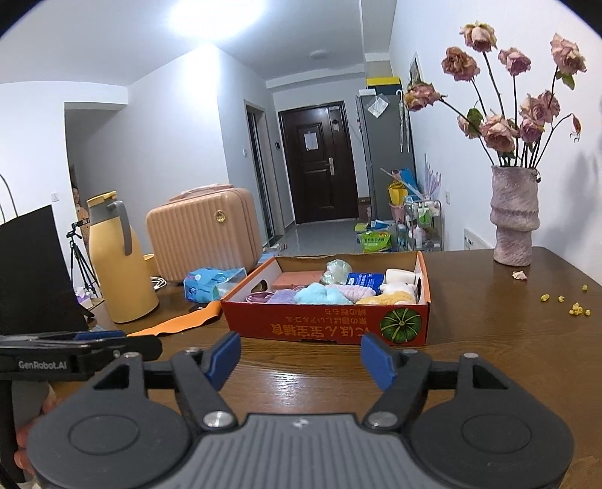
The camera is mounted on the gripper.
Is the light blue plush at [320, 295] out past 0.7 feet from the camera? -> yes
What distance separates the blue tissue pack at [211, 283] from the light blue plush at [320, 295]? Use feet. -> 0.9
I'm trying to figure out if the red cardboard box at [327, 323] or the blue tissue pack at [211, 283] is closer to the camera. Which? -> red cardboard box
